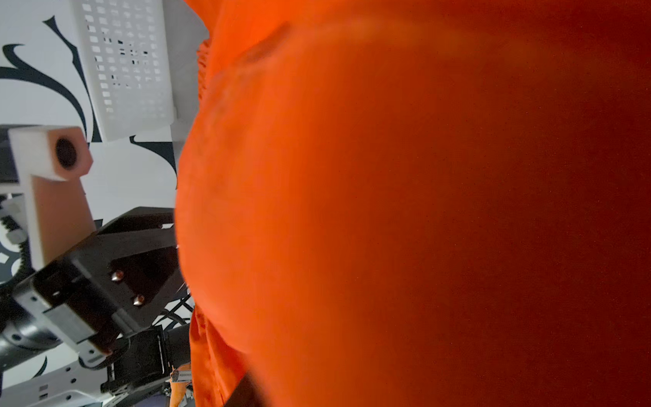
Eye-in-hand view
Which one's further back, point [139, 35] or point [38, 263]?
point [139, 35]
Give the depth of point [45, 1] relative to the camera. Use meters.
0.471
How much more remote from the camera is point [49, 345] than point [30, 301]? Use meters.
0.032
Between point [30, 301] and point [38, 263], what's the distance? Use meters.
0.023
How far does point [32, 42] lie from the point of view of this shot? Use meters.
0.473
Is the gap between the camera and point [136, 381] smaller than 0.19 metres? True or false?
False
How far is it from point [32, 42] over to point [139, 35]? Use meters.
0.308
